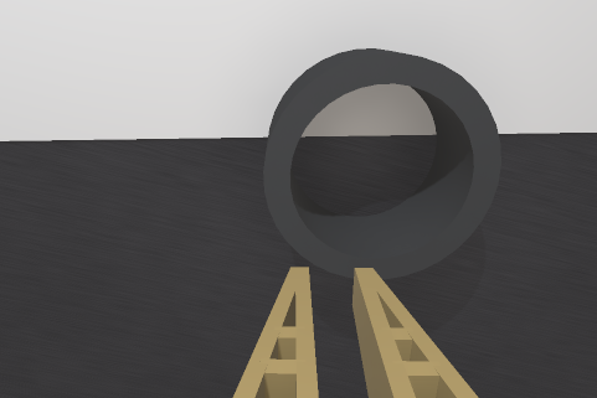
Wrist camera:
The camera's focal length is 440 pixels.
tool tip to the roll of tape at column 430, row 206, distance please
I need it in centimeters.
11.8

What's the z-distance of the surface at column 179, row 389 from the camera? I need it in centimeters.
29.1

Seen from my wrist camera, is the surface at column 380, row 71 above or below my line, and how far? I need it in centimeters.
up 4.6

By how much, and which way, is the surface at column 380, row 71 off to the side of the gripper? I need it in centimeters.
right 2.3

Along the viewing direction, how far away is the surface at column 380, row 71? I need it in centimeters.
16.9

